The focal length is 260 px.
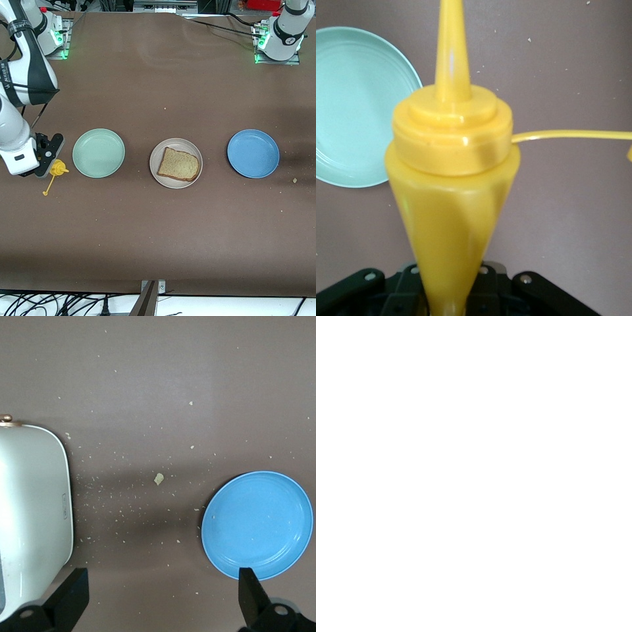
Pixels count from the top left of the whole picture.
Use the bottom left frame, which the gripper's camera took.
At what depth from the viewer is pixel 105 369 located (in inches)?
15.42

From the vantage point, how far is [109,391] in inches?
15.63

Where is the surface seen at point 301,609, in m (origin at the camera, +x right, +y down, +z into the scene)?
(0.285, 0.270, 0.476)

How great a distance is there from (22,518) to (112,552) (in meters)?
0.202

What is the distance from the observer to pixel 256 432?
0.413 metres

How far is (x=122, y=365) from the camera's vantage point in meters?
0.391

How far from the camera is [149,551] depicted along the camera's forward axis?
0.444 meters

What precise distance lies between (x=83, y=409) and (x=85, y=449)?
6.1cm

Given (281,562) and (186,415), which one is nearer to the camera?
(186,415)

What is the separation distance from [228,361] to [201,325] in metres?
0.066

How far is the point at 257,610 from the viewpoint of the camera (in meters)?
0.108

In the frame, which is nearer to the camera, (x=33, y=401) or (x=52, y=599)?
(x=52, y=599)

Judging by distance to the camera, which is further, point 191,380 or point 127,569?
point 127,569

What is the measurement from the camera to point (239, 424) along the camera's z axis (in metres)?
0.410

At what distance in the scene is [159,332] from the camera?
1.261 ft

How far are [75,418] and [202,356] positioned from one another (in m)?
0.220

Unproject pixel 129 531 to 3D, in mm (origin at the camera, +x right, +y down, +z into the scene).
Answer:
(-48, 98, 437)
